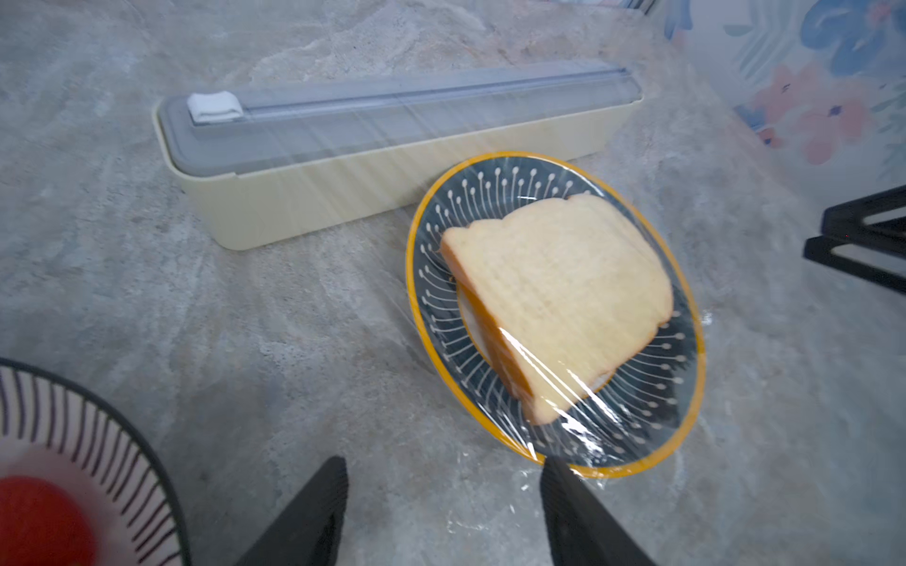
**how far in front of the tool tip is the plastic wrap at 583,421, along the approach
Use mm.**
Roughly 57 mm

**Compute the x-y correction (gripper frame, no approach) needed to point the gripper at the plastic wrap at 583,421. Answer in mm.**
72 mm right / 46 mm down

